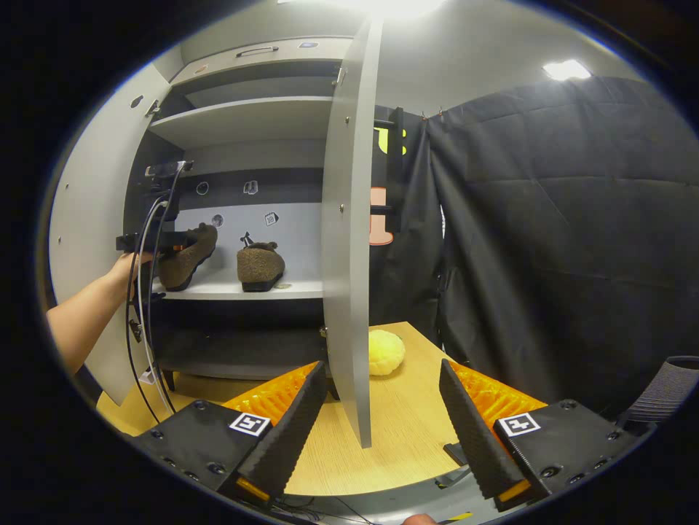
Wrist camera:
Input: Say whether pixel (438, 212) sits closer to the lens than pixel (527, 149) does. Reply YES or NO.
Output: NO
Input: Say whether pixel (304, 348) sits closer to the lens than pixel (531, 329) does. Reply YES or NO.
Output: YES
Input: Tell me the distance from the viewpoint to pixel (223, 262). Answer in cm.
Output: 64.2cm
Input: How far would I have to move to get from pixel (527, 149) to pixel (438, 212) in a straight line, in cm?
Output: 61.4cm
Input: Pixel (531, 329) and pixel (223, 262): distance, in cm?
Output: 107.4cm
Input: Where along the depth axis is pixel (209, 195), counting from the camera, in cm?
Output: 60.5cm
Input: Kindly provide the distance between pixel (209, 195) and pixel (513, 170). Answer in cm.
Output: 106.8cm
